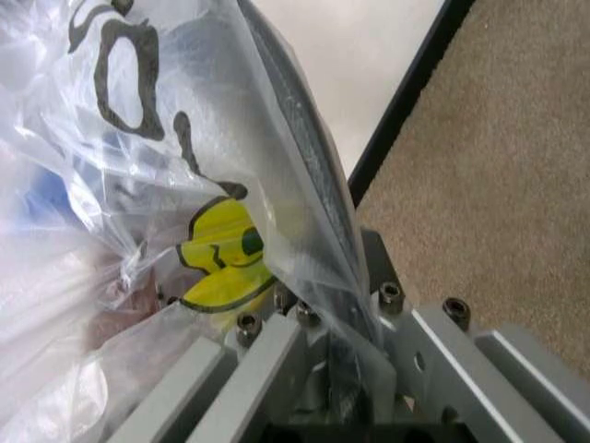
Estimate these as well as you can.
nearest to cam (the point at (x=374, y=341)|the point at (x=231, y=254)) = The point at (x=374, y=341)
3D distance between the point at (x=231, y=254) and the point at (x=584, y=80) = 18.7 in
the point at (x=477, y=386) depth (from camera) = 2.4 in
